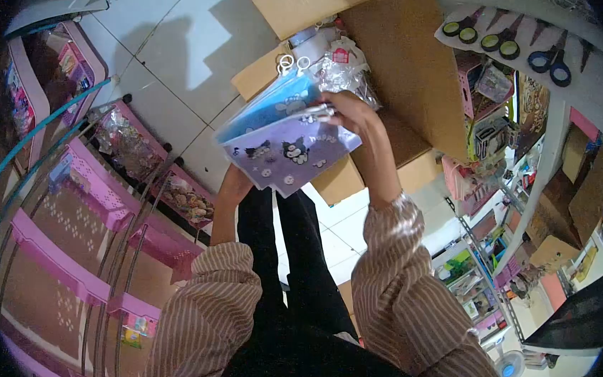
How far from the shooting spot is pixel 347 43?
1.750ft

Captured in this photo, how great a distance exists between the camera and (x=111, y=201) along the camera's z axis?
47.3 centimetres

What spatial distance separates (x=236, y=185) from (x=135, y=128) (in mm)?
516

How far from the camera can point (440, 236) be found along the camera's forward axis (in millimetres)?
1521

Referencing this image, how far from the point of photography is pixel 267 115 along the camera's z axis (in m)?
0.370

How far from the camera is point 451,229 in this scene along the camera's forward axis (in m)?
1.537

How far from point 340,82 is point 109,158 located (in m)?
0.871

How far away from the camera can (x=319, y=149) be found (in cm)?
43.3

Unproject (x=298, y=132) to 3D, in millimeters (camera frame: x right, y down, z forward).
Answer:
(-6, -106, 406)

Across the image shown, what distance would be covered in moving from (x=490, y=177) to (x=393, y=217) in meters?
0.727

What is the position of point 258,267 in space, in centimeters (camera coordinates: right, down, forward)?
(-11.6, 21.4, 56.4)

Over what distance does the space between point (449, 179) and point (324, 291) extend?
62.3cm

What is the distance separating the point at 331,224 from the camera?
116.0cm

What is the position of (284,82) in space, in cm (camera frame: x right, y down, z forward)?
(-2.9, -17.6, 33.4)

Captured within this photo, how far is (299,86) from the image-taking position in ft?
1.161

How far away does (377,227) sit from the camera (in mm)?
292
